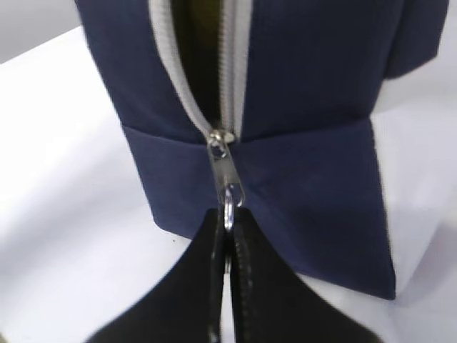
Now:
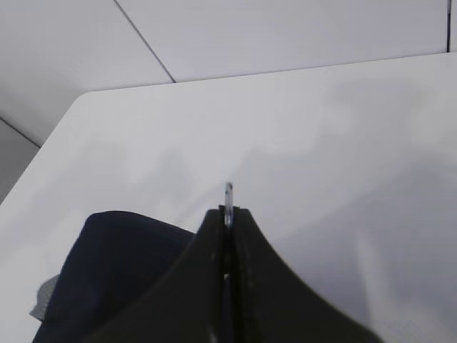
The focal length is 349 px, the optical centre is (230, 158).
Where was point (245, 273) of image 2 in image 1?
on the gripper
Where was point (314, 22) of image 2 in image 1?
out of view
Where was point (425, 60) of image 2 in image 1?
out of view
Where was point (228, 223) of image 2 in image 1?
on the gripper
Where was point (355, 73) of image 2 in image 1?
out of view
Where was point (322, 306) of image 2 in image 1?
on the gripper
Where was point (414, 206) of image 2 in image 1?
out of view
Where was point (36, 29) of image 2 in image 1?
out of view
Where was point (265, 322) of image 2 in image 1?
on the gripper
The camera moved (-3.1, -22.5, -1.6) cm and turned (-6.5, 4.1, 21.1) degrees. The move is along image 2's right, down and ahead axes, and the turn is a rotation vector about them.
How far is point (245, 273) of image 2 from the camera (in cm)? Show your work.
Same point in image 1: it moves with the camera, so can't triangulate
Depth by eye ~ 8.0 cm
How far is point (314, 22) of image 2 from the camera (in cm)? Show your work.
Same point in image 1: out of view, so can't triangulate
Depth by eye ~ 43.1 cm
